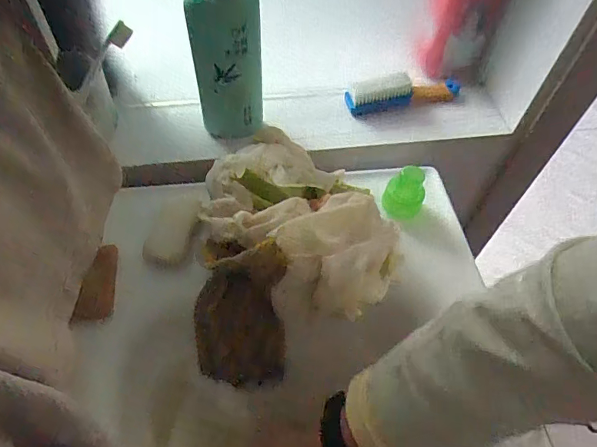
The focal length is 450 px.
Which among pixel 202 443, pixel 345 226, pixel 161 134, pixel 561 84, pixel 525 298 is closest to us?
pixel 525 298

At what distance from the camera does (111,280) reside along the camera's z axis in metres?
0.446

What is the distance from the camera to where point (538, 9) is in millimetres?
590

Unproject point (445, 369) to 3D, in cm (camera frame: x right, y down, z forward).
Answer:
(9.3, 9.2, 28.4)

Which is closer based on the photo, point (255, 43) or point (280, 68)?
point (255, 43)

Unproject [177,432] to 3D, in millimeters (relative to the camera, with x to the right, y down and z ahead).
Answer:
(-121, 209, 448)

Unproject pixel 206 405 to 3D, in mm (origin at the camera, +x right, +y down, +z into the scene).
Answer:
(-94, 187, 459)

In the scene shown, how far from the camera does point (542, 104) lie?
0.530m

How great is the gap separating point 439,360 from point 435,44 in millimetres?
431

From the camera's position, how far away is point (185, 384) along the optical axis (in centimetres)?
46.0

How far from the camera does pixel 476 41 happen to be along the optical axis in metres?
0.609

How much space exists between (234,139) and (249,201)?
0.164 m

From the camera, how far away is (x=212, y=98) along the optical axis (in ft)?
1.662

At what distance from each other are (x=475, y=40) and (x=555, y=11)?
4.49 inches

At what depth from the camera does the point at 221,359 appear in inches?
17.99

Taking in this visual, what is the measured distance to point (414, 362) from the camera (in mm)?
313

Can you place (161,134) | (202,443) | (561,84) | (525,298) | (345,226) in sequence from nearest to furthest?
(525,298) < (345,226) < (202,443) < (561,84) < (161,134)

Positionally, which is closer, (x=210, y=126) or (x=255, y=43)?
(x=255, y=43)

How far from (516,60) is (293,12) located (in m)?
0.401

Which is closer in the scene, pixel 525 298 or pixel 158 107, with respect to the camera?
pixel 525 298

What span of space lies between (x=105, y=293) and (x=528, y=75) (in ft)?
2.324

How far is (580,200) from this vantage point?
5.342 ft

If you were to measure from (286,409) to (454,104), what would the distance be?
1.437 ft
